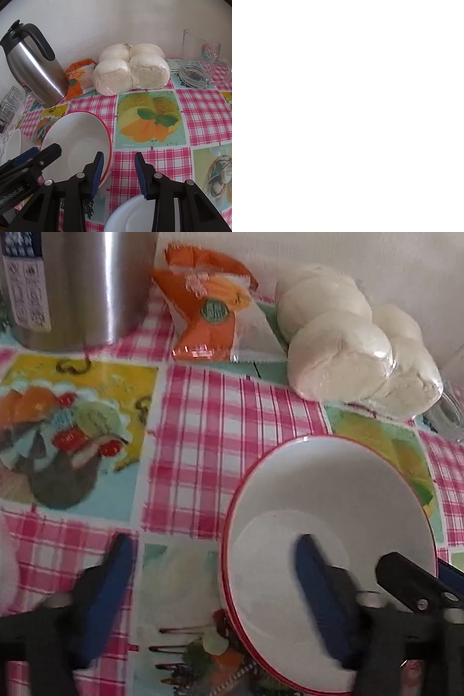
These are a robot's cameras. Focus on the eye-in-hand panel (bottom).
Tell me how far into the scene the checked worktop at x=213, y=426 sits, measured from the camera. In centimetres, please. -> Approximately 19.8 cm.
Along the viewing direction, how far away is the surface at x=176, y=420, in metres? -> Approximately 0.194 m.
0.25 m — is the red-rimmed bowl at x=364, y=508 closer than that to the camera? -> Yes.
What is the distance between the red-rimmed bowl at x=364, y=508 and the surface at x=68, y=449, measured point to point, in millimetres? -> Approximately 171 mm.
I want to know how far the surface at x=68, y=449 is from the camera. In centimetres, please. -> Approximately 16.3 cm.
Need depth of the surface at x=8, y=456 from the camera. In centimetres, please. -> Approximately 14.9 cm.
